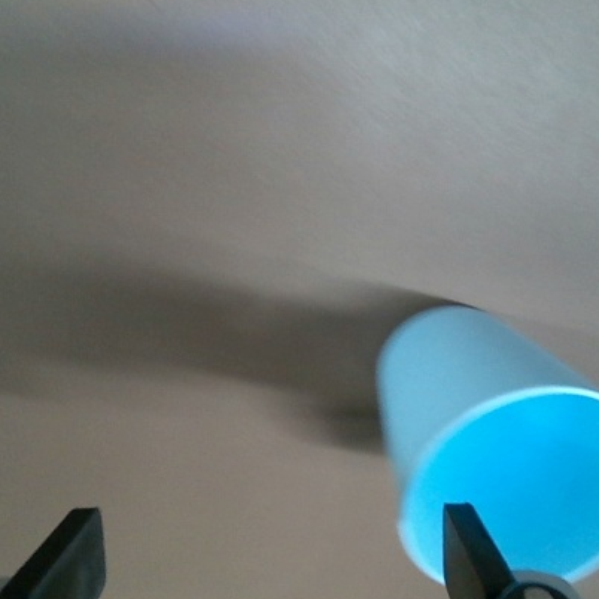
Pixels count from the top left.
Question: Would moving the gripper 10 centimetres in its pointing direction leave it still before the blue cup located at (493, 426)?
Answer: No.

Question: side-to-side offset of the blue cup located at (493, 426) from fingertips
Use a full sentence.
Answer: With respect to the gripper tips, the lateral displacement of the blue cup located at (493, 426) is 8.0 centimetres to the right.

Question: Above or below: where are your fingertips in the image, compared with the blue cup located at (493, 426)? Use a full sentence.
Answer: In the image, the fingertips are below the blue cup located at (493, 426).

